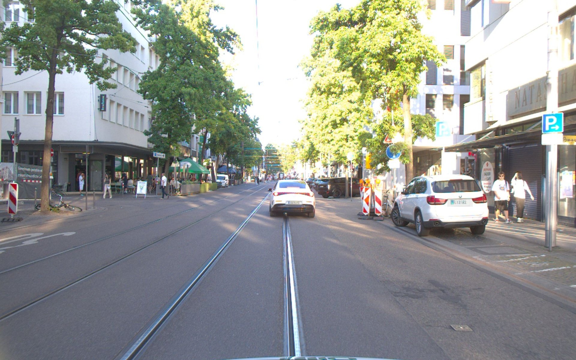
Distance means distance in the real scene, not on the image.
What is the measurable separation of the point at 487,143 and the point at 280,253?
14486 mm

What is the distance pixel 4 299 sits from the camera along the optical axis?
6.09 meters

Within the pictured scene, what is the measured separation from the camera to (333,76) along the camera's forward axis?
38.5 metres

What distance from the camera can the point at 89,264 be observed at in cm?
859

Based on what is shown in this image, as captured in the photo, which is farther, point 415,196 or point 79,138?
point 79,138

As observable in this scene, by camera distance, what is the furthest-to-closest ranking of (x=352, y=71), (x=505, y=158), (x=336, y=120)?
(x=336, y=120) → (x=352, y=71) → (x=505, y=158)

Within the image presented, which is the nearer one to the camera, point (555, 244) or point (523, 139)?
point (555, 244)

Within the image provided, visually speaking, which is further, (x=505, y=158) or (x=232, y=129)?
(x=232, y=129)

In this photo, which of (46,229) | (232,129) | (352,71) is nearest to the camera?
(46,229)

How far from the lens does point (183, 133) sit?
38.9m

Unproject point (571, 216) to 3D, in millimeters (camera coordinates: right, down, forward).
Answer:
(9146, 1236, 15896)

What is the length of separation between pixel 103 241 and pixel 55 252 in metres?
1.65

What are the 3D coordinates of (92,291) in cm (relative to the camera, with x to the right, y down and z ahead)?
(-266, 146, 645)

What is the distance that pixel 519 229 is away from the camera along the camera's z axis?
1509 cm

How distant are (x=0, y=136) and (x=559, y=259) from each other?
80.1ft

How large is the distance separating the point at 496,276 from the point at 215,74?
32.2 m

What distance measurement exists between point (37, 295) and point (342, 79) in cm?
3546

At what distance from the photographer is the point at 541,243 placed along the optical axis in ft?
38.6

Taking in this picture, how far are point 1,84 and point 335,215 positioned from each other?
57.2 ft

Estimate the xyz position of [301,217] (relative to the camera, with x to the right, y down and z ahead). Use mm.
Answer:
(331, 1527, 19471)

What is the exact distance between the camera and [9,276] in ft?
24.6

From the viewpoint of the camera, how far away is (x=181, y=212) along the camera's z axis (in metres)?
21.6

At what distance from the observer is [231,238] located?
40.0ft
